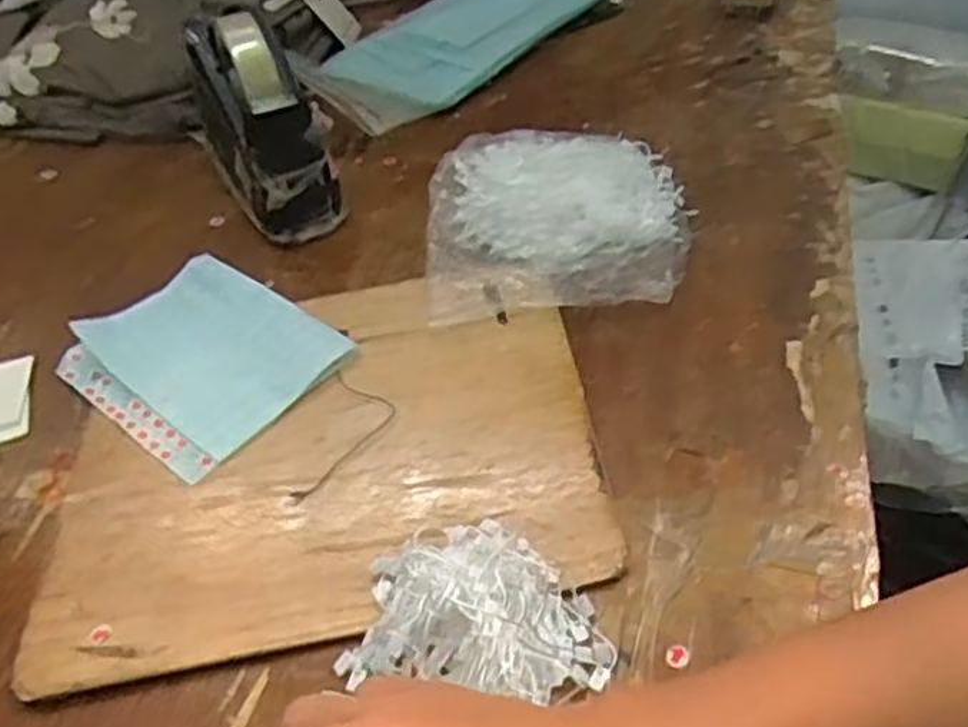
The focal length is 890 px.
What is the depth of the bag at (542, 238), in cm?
60.7
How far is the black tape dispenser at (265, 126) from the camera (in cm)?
67.0
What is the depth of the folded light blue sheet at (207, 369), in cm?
55.4
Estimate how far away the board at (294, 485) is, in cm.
49.6
